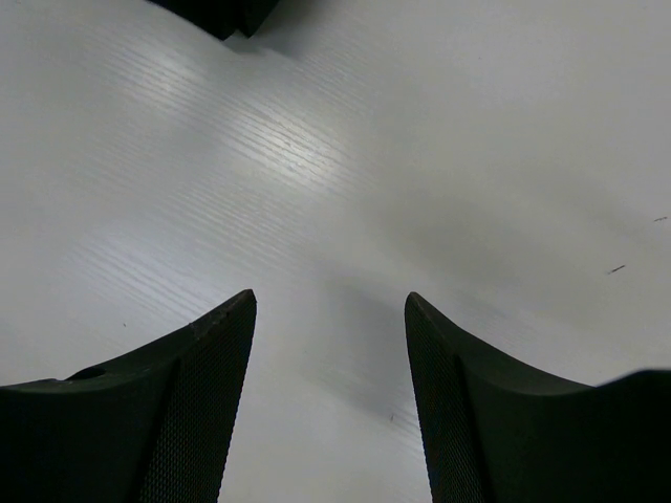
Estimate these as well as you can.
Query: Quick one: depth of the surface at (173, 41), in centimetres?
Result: 23.0 centimetres or so.
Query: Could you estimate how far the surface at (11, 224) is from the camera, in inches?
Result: Its depth is about 9.8 inches.
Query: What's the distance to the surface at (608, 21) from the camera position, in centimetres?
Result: 22.1 centimetres or so.
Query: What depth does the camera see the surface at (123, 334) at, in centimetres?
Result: That's 25.5 centimetres.
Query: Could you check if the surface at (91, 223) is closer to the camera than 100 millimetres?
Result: no
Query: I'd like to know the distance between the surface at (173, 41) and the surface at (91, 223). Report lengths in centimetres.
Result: I'd say 11.7 centimetres.
